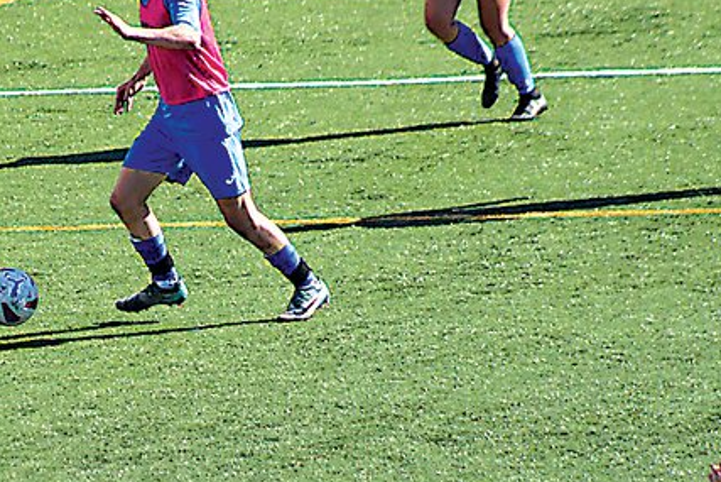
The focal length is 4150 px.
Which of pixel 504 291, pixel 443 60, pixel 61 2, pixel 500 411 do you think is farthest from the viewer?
pixel 61 2

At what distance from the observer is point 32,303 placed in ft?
61.9

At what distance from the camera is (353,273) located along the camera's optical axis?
20759mm

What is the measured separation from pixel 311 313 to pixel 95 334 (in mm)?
1004

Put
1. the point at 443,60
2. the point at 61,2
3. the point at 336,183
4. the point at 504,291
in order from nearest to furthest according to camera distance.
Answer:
the point at 504,291
the point at 336,183
the point at 443,60
the point at 61,2

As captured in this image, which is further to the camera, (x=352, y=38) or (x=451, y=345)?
(x=352, y=38)

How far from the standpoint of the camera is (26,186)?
2488 centimetres

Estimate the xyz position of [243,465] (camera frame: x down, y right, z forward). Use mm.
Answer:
(828, -430, 15304)

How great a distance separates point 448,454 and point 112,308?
4.68 m

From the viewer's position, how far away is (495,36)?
26.9 metres

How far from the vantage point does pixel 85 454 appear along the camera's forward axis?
15699mm

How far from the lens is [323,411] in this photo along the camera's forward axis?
16.5 metres

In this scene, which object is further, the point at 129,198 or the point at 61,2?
the point at 61,2

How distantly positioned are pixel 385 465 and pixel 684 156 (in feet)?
33.8

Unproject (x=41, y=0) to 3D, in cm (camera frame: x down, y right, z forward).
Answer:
(-232, -309, 4015)

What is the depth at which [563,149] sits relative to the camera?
85.0 ft

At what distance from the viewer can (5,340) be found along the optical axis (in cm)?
1878

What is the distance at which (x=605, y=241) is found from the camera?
21521mm

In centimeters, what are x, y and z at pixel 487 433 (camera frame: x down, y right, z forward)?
(74, 48, 1587)

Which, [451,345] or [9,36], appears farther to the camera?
[9,36]

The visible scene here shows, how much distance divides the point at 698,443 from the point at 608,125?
11.8 meters

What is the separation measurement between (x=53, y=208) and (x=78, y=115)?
5.23 m

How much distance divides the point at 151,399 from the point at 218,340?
1648mm
